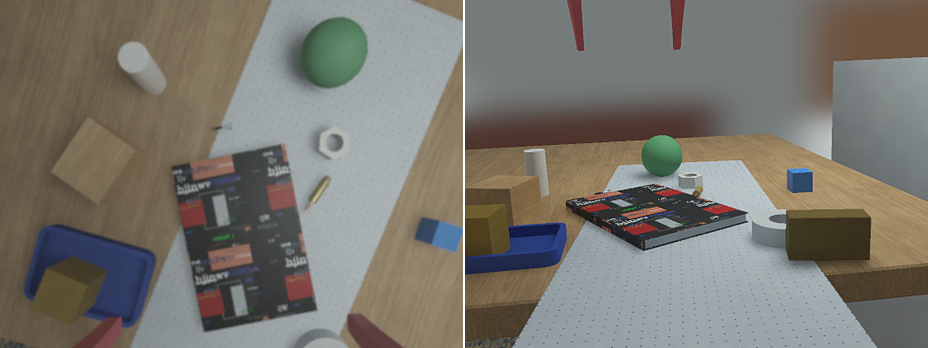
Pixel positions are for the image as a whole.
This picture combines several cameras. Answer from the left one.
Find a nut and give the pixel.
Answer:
(341, 143)

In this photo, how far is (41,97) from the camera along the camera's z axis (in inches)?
12.51

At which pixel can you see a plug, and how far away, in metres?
(318, 191), 0.303 metres

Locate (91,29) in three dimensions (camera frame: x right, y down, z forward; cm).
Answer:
(-16.5, -16.8, 31.9)

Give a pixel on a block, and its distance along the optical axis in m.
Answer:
[99, 161], 0.271 m

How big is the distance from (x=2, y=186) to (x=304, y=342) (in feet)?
1.317

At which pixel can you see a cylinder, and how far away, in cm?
[142, 68], 25.2 cm

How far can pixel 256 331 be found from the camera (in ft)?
1.016

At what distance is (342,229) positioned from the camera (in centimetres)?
31.2

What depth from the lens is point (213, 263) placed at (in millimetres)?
300

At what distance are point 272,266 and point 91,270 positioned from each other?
0.204 meters

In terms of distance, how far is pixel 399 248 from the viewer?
31.1 centimetres

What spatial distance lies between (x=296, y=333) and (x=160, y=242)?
0.644ft

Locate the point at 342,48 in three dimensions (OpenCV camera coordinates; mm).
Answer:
(103, -115, 250)

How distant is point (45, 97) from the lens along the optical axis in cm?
31.8

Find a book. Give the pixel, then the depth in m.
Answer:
[244,238], 0.301 m

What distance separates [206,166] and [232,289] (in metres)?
0.144

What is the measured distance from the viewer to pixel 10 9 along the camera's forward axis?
1.051ft

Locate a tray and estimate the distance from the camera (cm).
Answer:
[103, 253], 31.0 cm

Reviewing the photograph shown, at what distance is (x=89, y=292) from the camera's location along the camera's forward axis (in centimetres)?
27.8
